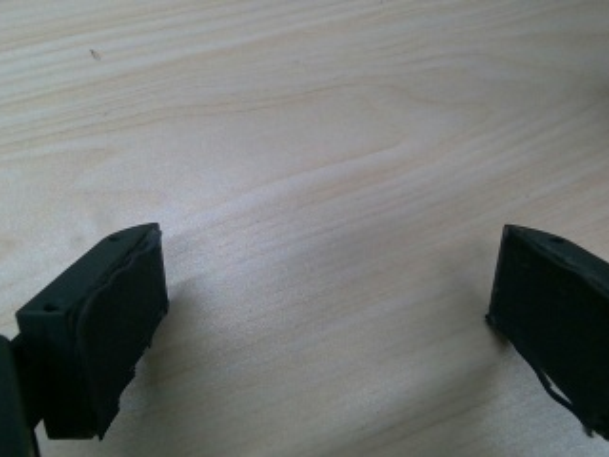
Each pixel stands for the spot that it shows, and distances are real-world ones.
A straight line from the spot at (122, 151) to the spot at (339, 206) would be 7 cm long.
The distance from the camera to the spot at (467, 94) is 14 cm.
In this photo, of the spot at (227, 355) and the spot at (122, 151), the more distant one is the spot at (122, 151).
Relative to the camera, the spot at (554, 275) sits at a depth of 7 cm.
